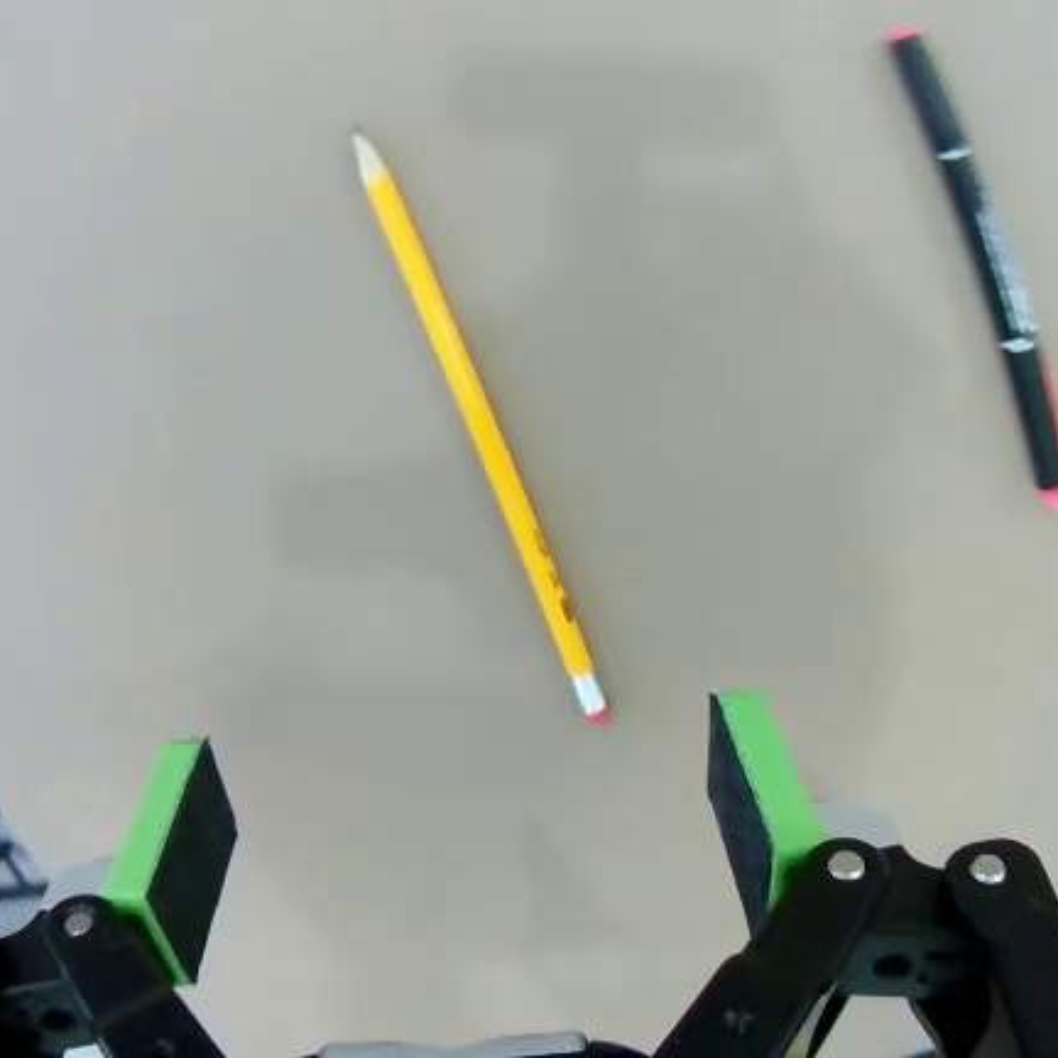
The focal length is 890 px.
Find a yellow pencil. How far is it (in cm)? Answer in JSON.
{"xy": [378, 177], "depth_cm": 22.9}
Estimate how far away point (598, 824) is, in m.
0.28
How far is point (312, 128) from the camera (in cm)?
23.5
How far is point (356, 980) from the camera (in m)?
0.33
